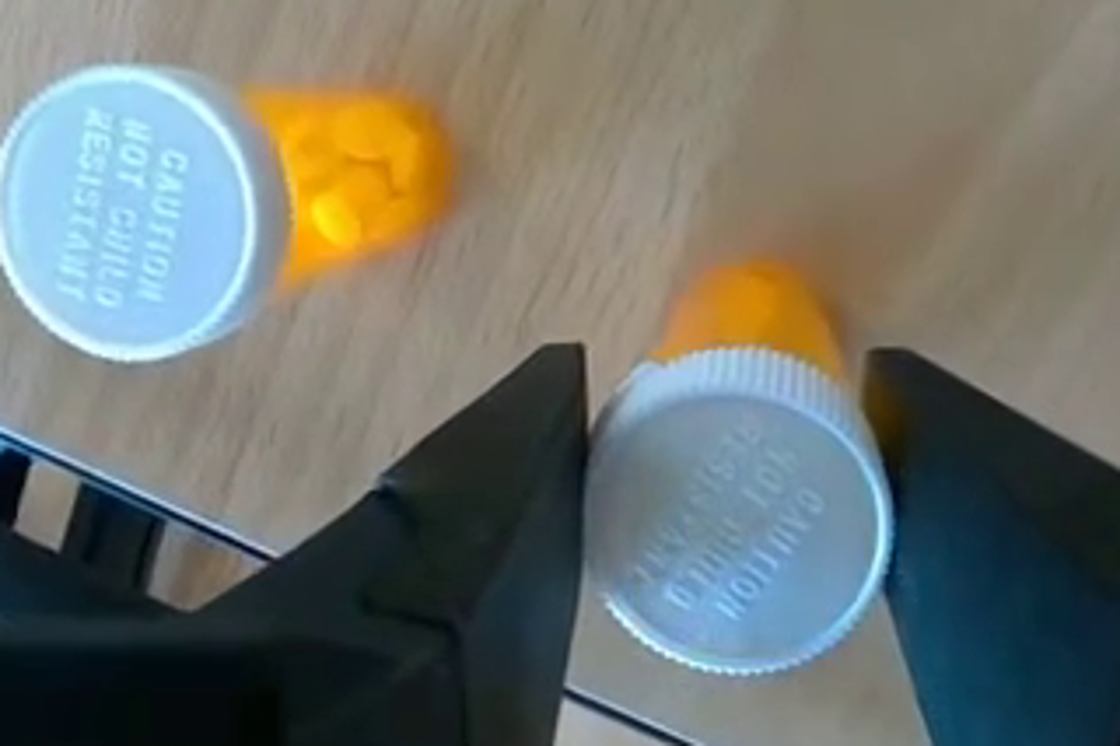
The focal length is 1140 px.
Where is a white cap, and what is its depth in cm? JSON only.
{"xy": [138, 218], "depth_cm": 10.1}
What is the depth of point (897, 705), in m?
0.16
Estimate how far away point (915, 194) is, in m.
0.15
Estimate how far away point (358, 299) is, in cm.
16.5
